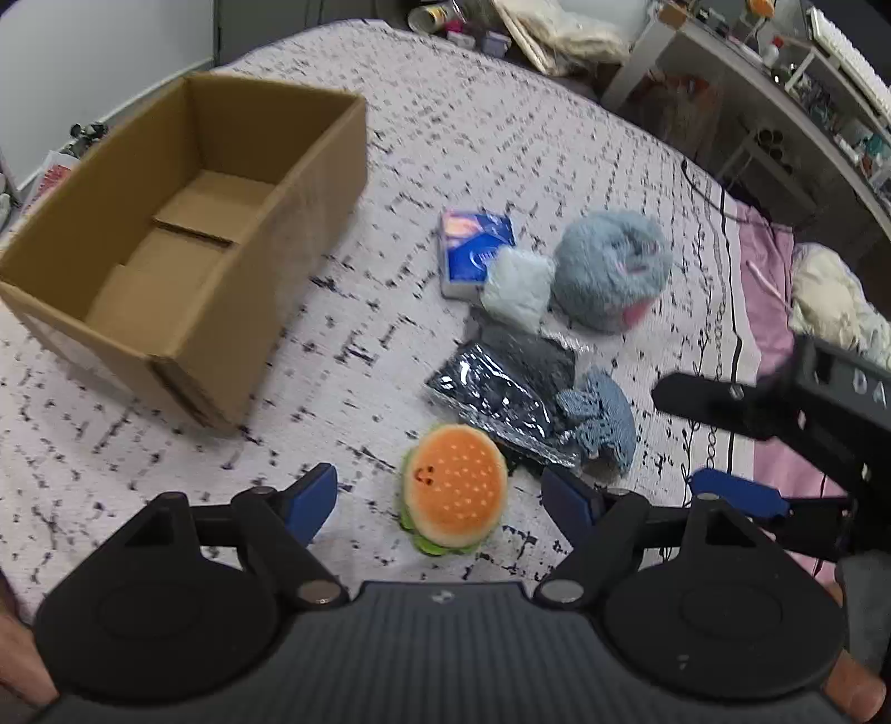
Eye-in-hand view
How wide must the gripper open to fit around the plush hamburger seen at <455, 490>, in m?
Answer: approximately 0.047m
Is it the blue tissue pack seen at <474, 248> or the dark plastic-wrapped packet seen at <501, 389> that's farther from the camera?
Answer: the blue tissue pack
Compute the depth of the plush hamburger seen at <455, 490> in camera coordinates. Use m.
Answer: approximately 0.173m
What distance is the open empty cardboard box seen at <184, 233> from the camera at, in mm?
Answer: approximately 238mm
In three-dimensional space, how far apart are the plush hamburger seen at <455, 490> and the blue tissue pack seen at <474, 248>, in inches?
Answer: approximately 6.0in
